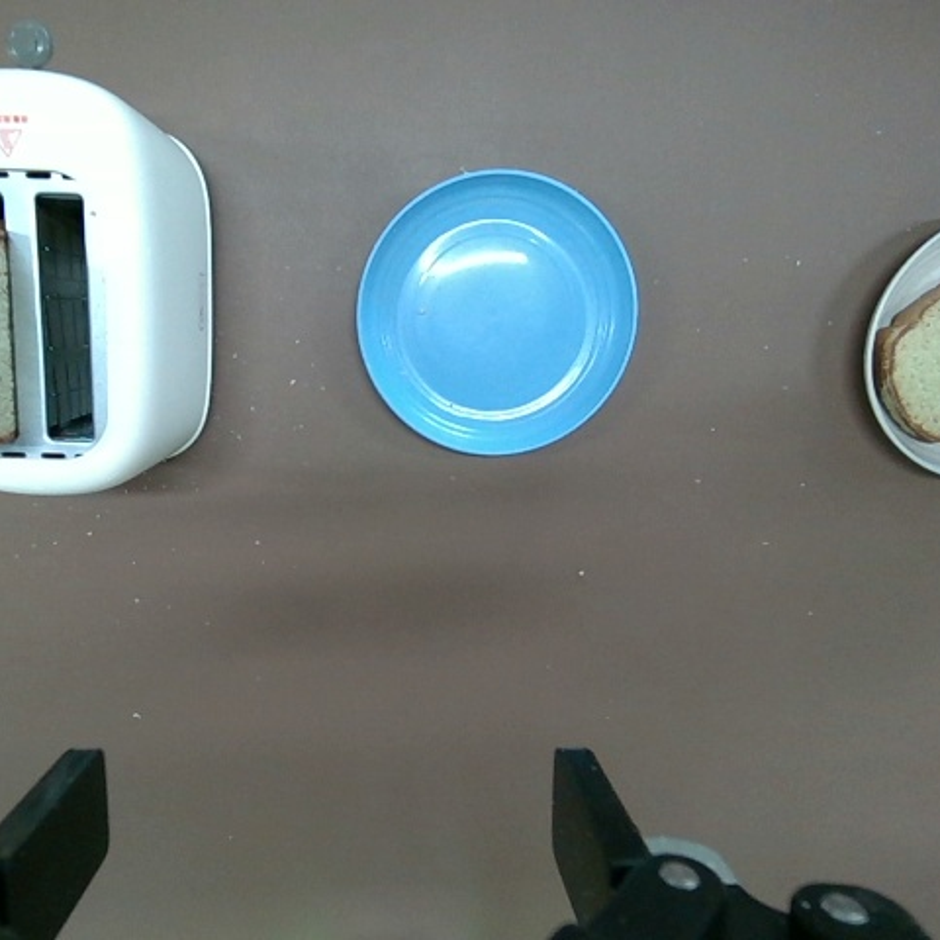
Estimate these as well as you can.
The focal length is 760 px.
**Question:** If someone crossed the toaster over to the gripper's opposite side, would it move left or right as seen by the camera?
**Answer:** right

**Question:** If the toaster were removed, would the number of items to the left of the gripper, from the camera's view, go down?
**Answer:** yes

